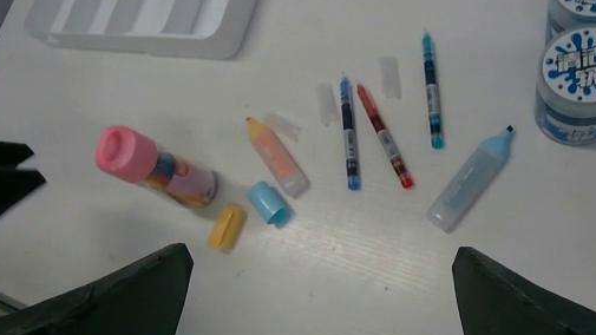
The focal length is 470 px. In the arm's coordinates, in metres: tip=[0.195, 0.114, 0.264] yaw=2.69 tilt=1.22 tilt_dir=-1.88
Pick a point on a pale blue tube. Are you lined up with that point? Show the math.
Pale blue tube: pixel (490, 156)
Going straight down, the gripper lands at: (445, 313)
Error right in the picture ≈ 0.047 m
Error up in the picture ≈ 0.124 m
Picture right, in the arm's axes = (cos(yaw), sin(yaw)) = (cos(2.69), sin(2.69)) = (-0.900, 0.436)
Picture up, in the arm's axes = (-sin(yaw), cos(yaw)) = (-0.436, -0.900)
Move = error right * picture right + error up * picture up = 0.047 * (-0.900, 0.436) + 0.124 * (-0.436, -0.900) = (-0.096, -0.091) m
Goal = tip + move = (0.195, 0.114) + (-0.096, -0.091) = (0.099, 0.023) m
Length of the move = sqrt((-0.096)^2 + (-0.091)^2) = 0.132 m
Lined up (within 0.02 m)? 0.132 >= 0.02, so no
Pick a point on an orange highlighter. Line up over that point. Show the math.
Orange highlighter: pixel (262, 136)
Going straight down, the gripper lands at: (445, 313)
Error right in the picture ≈ -0.165 m
Error up in the picture ≈ 0.175 m
Picture right, in the arm's axes = (cos(yaw), sin(yaw)) = (cos(2.69), sin(2.69)) = (-0.900, 0.436)
Picture up, in the arm's axes = (-sin(yaw), cos(yaw)) = (-0.436, -0.900)
Move = error right * picture right + error up * picture up = -0.165 * (-0.900, 0.436) + 0.175 * (-0.436, -0.900) = (0.072, -0.229) m
Goal = tip + move = (0.195, 0.114) + (0.072, -0.229) = (0.267, -0.115) m
Length of the move = sqrt(0.072^2 + (-0.229)^2) = 0.240 m
Lined up before moving (within 0.02 m)? 0.240 >= 0.02, so no
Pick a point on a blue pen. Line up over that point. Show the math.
Blue pen: pixel (346, 94)
Going straight down, the gripper lands at: (445, 313)
Error right in the picture ≈ -0.079 m
Error up in the picture ≈ 0.207 m
Picture right, in the arm's axes = (cos(yaw), sin(yaw)) = (cos(2.69), sin(2.69)) = (-0.900, 0.436)
Picture up, in the arm's axes = (-sin(yaw), cos(yaw)) = (-0.436, -0.900)
Move = error right * picture right + error up * picture up = -0.079 * (-0.900, 0.436) + 0.207 * (-0.436, -0.900) = (-0.019, -0.221) m
Goal = tip + move = (0.195, 0.114) + (-0.019, -0.221) = (0.176, -0.107) m
Length of the move = sqrt((-0.019)^2 + (-0.221)^2) = 0.222 m
Lined up before moving (within 0.02 m)? 0.222 >= 0.02, so no
